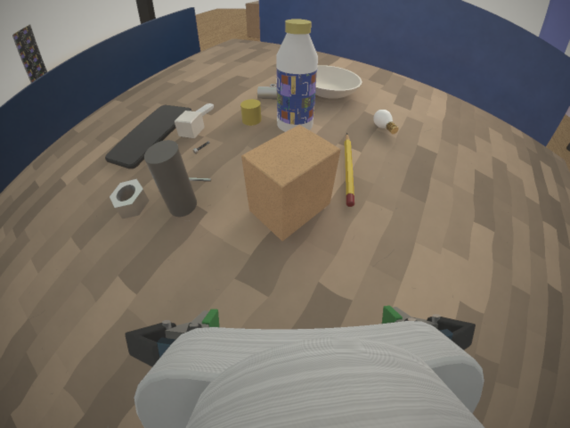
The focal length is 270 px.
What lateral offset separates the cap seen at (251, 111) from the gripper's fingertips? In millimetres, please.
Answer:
Should be 55mm left.
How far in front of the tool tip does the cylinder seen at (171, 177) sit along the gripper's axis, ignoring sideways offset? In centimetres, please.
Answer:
I'd say 8.2cm.
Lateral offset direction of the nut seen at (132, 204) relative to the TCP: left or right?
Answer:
Left, I think.
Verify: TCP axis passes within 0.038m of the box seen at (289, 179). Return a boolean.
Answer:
false
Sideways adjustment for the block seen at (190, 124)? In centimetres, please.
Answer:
Roughly 13.7cm left.
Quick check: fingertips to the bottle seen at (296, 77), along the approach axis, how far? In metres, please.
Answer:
That'd be 0.147m.
